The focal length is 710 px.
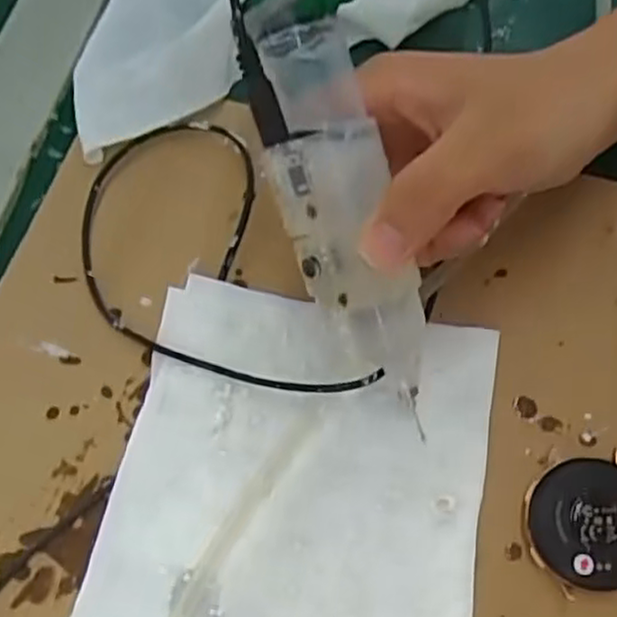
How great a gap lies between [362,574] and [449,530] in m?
0.03

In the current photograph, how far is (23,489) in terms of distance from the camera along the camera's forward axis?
0.25 meters

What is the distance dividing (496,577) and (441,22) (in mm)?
247

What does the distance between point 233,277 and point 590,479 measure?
0.15 meters

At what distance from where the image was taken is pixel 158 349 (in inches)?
10.44

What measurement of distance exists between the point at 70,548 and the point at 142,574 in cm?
2.7

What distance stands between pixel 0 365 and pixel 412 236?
0.17m

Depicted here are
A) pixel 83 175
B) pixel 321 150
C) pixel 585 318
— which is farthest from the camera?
pixel 83 175

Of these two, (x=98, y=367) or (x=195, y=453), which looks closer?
(x=195, y=453)

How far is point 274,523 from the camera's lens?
23.2cm

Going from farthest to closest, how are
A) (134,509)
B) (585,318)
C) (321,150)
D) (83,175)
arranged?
(83,175)
(585,318)
(134,509)
(321,150)

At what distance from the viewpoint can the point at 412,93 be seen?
22.8 centimetres

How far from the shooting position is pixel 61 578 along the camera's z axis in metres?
0.23

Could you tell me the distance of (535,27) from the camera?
1.188 feet

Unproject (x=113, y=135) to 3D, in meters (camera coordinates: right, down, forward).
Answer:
(-0.080, -0.070, 0.311)

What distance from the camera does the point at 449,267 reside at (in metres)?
0.27

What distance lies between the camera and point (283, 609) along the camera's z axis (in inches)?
8.67

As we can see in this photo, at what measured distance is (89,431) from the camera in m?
0.26

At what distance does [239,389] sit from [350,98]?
0.10m

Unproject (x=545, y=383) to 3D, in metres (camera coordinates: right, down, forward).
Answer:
(0.087, 0.027, 0.253)

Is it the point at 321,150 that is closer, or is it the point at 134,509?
the point at 321,150

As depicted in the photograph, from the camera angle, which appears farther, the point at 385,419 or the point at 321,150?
the point at 385,419

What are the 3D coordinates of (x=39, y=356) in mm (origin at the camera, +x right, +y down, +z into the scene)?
(-100, 19, 273)
